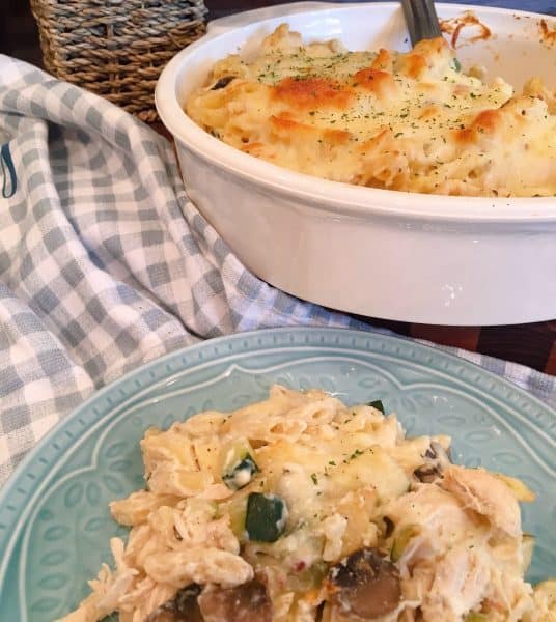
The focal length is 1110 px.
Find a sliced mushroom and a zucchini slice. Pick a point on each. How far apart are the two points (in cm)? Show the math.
Sliced mushroom: at (365, 585), depth ~ 37.1 cm
Zucchini slice: at (238, 464), depth ~ 40.2 cm
Difference in the image plane ~ 5.6 cm
Depth difference = 40.2 - 37.1 = 3.1 cm
Total distance = sqrt(difference in the image plane**2 + depth difference**2) = sqrt(5.6**2 + 3.1**2) = 6.4 cm
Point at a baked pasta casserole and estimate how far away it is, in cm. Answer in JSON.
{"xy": [316, 522], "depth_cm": 38.8}
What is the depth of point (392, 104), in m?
0.513
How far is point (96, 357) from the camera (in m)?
0.510
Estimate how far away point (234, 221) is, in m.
0.497
